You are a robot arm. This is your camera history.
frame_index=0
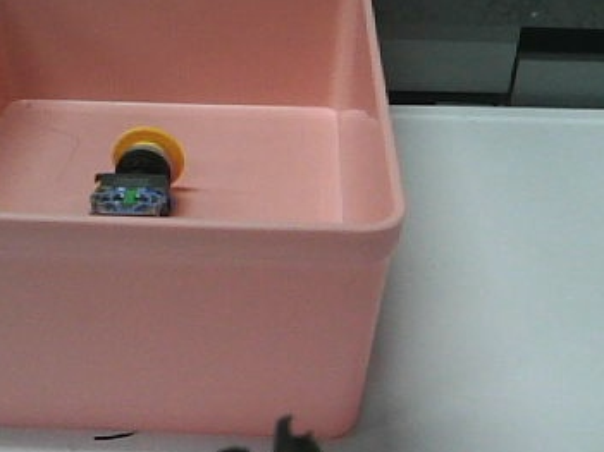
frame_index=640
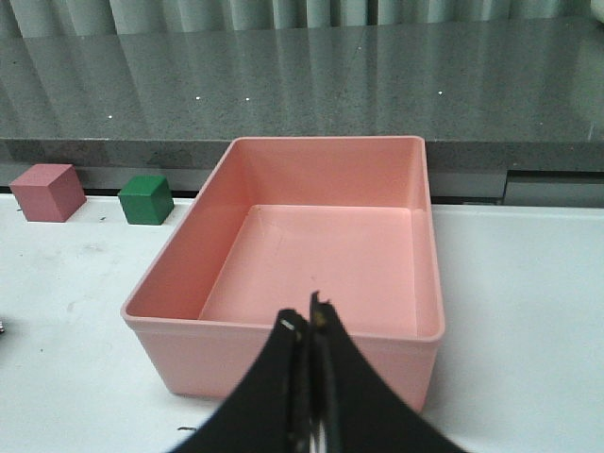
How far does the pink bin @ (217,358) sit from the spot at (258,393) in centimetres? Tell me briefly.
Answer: Roughly 30.3 centimetres.
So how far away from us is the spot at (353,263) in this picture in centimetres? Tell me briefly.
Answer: The depth is 53.2 centimetres.
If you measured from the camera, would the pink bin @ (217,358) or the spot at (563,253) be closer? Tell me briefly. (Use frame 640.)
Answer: The pink bin @ (217,358) is in front.
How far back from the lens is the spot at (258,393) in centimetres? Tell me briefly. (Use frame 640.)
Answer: It's 7.7 centimetres away.
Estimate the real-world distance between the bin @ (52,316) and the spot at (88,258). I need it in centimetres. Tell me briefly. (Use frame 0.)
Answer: The distance is about 3.0 centimetres.
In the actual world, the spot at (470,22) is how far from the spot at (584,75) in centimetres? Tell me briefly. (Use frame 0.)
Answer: Around 9.0 centimetres, point to point.
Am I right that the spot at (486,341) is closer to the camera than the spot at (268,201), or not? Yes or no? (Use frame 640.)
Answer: yes
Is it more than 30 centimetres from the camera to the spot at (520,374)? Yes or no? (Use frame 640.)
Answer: yes
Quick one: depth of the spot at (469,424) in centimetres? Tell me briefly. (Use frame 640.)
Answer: 36.6 centimetres.
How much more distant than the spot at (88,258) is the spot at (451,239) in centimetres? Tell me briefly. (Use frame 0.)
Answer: About 18.3 centimetres.
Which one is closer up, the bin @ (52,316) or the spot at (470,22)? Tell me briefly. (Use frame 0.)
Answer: The bin @ (52,316).
